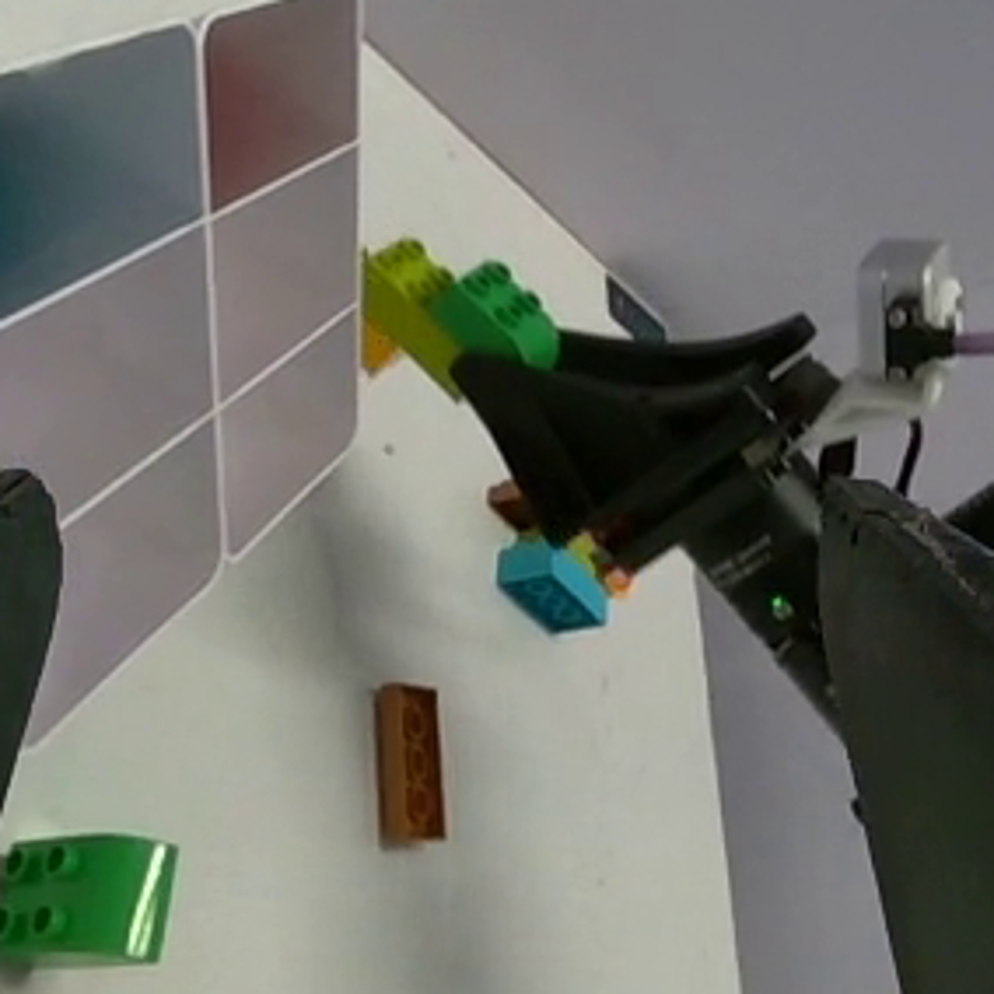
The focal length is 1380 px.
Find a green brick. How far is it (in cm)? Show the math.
Position in the image: (82, 897)
Endpoints: (80, 838), (80, 964)
Size in the image = 964 − 838 = 126 px
Actual size ≈ 3.3 cm
Depth = focal length × actual size ÷ size in the image = 1380 × 3.3 ÷ 126 = 36.1 cm
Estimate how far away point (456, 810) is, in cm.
61.4
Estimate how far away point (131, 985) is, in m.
0.424
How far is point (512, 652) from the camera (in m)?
0.693
